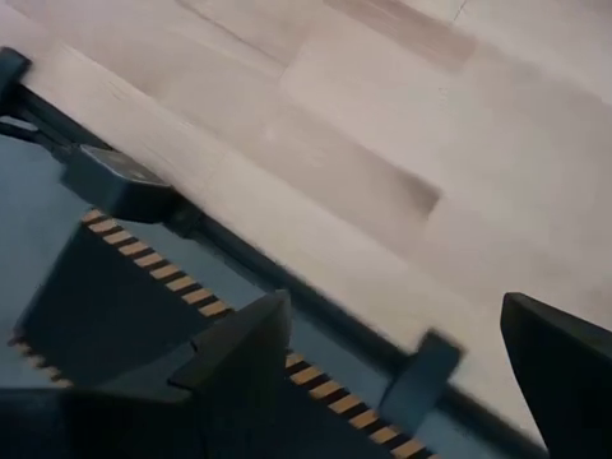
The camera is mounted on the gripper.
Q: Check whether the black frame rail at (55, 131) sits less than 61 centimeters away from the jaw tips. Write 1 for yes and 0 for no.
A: 1
